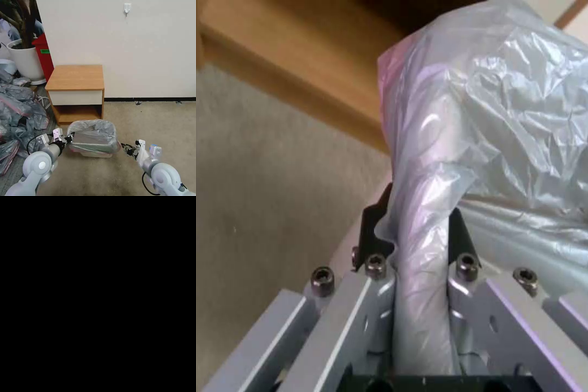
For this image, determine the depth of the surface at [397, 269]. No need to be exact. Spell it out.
Ten centimetres
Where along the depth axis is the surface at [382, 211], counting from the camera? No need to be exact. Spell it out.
Thirteen centimetres
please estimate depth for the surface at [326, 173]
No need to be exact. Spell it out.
Forty-three centimetres
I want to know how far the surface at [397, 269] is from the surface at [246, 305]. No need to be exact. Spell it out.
Twenty-nine centimetres
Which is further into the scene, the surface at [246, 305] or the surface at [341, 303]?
The surface at [246, 305]
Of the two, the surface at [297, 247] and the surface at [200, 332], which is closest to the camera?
The surface at [200, 332]
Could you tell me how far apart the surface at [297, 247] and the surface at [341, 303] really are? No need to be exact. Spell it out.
Thirty-two centimetres
